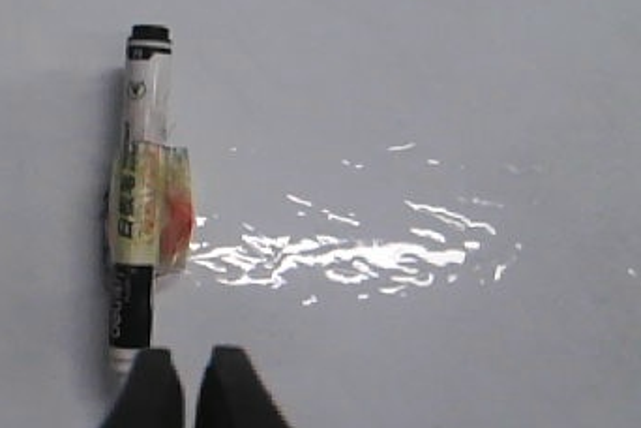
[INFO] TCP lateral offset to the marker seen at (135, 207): 16 millimetres left
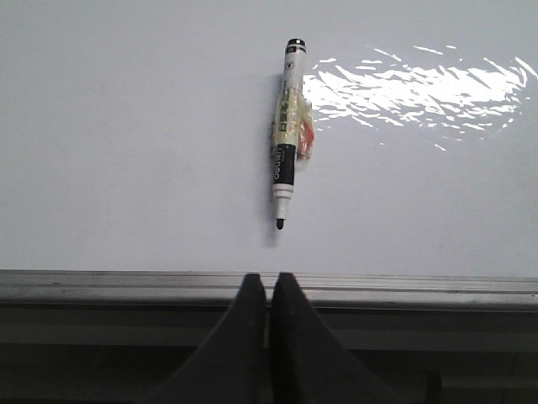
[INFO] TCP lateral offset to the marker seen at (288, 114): 16 millimetres right
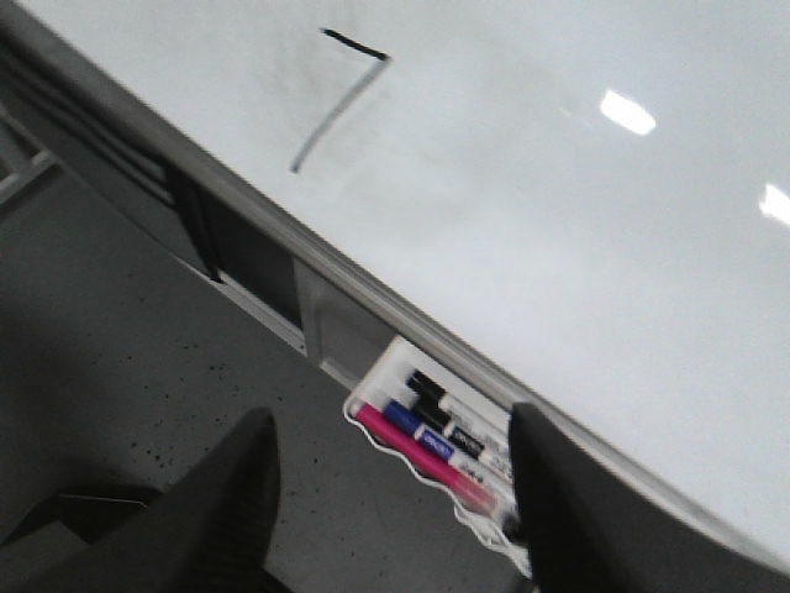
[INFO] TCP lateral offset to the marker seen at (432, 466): 28 millimetres right
